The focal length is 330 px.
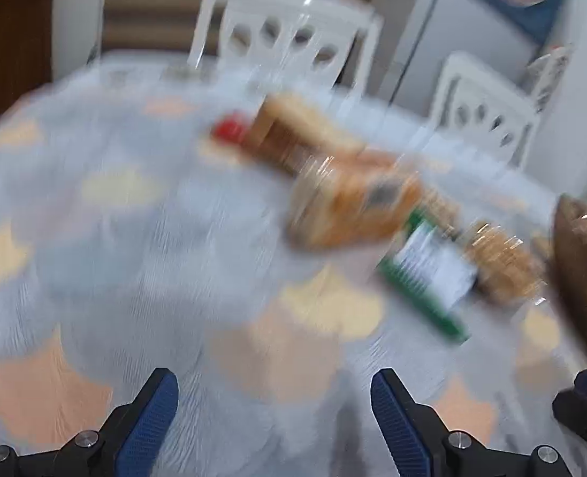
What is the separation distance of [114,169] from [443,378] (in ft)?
0.77

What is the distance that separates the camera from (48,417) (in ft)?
0.27

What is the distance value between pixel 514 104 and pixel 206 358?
0.91 meters

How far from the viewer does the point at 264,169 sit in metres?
0.24

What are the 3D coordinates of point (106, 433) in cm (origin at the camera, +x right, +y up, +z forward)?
(-4.9, -4.9, 6.4)

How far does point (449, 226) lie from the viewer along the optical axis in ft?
0.76

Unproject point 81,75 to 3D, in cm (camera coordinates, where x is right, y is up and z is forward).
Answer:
(-28.7, 24.3, 35.1)

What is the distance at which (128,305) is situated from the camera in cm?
12.7

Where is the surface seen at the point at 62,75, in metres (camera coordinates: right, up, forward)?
(-1.154, 0.906, 1.245)

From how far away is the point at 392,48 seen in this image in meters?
0.97

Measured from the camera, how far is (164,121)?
0.831 ft

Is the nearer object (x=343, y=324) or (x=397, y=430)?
(x=397, y=430)

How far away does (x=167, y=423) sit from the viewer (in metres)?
0.09

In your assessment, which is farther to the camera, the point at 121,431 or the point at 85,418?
the point at 85,418

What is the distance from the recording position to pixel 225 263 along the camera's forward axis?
161 millimetres

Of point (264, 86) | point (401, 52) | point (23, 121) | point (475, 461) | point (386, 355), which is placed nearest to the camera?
point (475, 461)

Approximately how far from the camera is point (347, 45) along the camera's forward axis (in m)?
0.61

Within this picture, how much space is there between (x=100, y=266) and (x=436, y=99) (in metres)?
0.72

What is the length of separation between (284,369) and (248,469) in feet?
0.15

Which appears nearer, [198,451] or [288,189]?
[198,451]

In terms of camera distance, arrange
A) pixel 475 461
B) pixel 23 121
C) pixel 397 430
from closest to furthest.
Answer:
pixel 475 461
pixel 397 430
pixel 23 121

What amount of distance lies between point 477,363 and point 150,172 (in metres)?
0.23

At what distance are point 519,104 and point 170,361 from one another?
3.062ft
